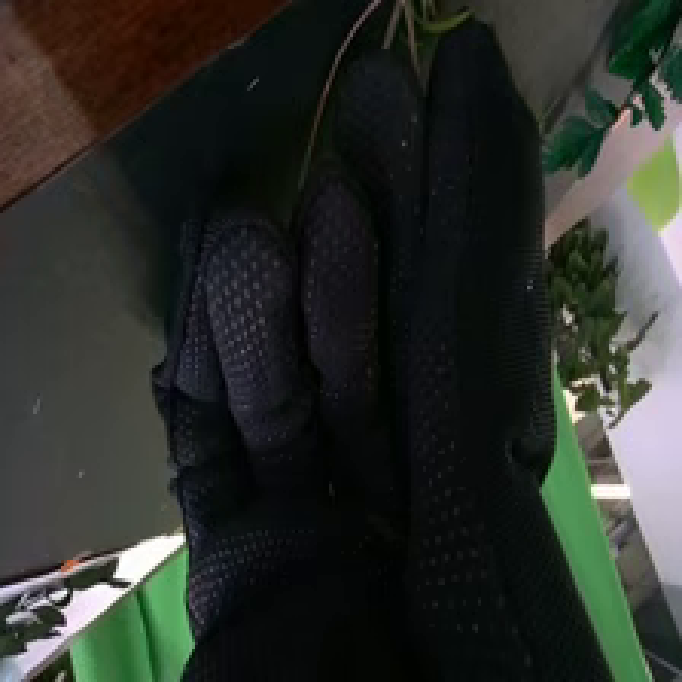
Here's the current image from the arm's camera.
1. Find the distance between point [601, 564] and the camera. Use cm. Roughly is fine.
around 125 cm
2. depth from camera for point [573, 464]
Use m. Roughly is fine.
around 1.34 m
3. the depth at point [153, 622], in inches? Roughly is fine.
around 54 in
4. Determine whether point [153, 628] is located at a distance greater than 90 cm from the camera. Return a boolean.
true
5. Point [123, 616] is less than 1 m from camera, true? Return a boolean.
false
